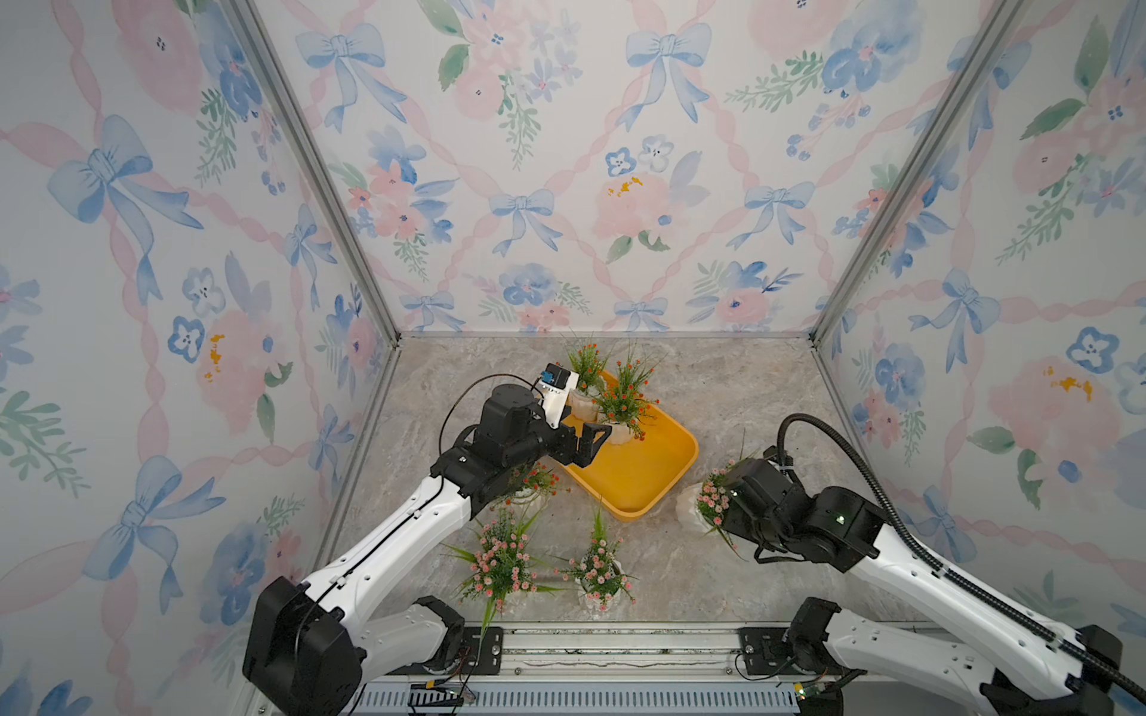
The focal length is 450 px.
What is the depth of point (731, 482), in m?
0.577
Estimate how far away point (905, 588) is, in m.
0.460
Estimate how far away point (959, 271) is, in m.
0.814
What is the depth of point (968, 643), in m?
0.449
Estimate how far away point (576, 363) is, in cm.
97.5
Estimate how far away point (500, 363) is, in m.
1.172
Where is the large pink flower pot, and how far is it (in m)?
(502, 565), 0.693 m
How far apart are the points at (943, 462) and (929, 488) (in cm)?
7.3
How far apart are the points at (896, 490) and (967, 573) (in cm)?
59.7
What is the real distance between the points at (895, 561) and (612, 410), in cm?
52.6
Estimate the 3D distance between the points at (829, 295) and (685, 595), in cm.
84.2
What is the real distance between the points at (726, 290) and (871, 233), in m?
0.332
